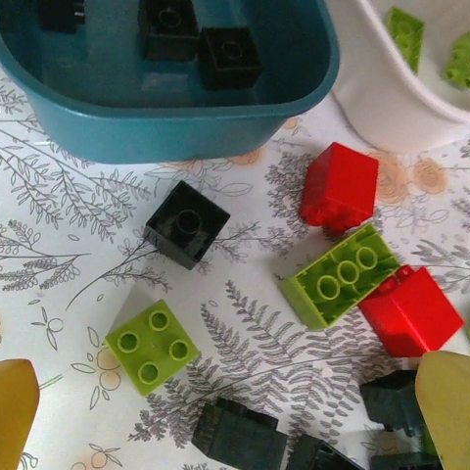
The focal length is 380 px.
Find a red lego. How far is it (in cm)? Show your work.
Position in the image: (409, 312)
Opposite edges: (379, 336), (442, 292)
Apparent size = sqrt((442 - 379)^2 + (336 - 292)^2) = 77 px
Actual size: about 4.3 cm
Depth = focal length * actual size / apparent size = 380 * 4.3 / 77 = 21.2 cm
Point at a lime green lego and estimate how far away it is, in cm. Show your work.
Position in the image: (151, 345)
Opposite edges: (124, 367), (182, 328)
Apparent size = sqrt((182 - 124)^2 + (367 - 328)^2) = 70 px
Actual size: about 3.1 cm
Depth = focal length * actual size / apparent size = 380 * 3.1 / 70 = 16.8 cm
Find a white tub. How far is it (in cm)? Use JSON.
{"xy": [405, 113], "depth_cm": 22.4}
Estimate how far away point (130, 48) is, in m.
0.235
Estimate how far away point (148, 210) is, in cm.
21.1
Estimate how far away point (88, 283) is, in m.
0.190
